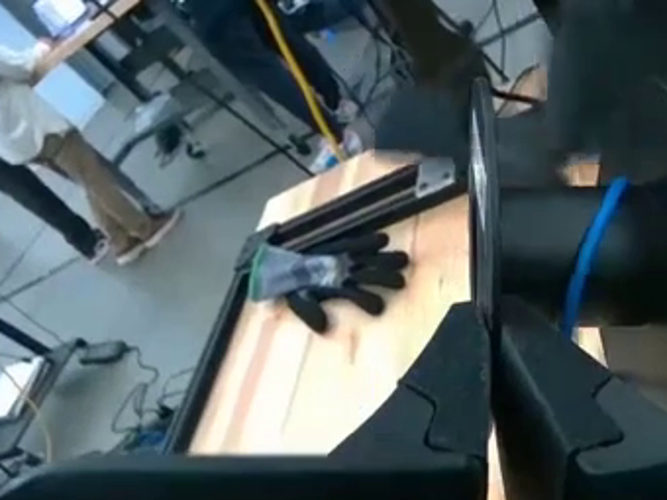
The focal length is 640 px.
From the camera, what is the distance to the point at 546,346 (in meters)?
0.083

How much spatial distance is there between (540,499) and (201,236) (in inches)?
123.68

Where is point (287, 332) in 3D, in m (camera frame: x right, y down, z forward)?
(-0.049, 0.093, 0.739)

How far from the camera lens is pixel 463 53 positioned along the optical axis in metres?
0.548

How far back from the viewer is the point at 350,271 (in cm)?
70.8

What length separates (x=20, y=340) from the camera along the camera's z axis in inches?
117.45

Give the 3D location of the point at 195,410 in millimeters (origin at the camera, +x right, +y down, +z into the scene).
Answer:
(-150, 178, 742)

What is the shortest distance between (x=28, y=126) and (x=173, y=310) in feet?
3.239

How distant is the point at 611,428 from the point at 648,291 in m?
0.071

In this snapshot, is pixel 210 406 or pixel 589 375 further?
pixel 210 406

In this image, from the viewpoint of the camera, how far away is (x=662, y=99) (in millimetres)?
116

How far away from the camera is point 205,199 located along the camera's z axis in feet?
11.323

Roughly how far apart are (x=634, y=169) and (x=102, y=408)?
8.964 feet

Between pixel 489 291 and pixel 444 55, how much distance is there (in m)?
0.477

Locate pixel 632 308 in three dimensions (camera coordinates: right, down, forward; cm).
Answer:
(6.2, 1.2, 12.5)

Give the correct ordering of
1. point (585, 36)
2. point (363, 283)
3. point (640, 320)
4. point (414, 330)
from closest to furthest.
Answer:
point (640, 320) < point (585, 36) < point (414, 330) < point (363, 283)

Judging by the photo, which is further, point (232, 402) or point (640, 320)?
point (232, 402)

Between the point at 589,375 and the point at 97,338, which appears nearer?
the point at 589,375

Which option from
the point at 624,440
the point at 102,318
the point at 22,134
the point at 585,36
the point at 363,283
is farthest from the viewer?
the point at 102,318

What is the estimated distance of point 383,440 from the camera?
0.202 feet

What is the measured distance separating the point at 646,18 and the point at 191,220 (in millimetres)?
3293

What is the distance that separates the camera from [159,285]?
3.071 m

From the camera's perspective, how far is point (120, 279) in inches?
135.24
